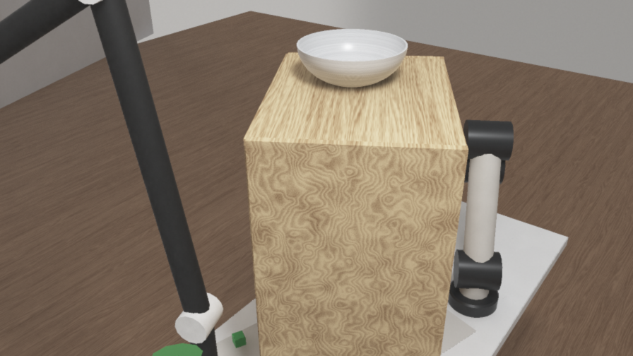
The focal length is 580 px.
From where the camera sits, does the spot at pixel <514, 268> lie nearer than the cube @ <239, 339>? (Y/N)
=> N
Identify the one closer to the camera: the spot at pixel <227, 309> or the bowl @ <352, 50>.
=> the bowl @ <352, 50>
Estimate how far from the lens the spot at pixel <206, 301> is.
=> 3.2ft
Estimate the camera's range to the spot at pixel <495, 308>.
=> 4.2ft
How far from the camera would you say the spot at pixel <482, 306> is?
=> 4.1ft
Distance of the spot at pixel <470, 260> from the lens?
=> 4.1ft
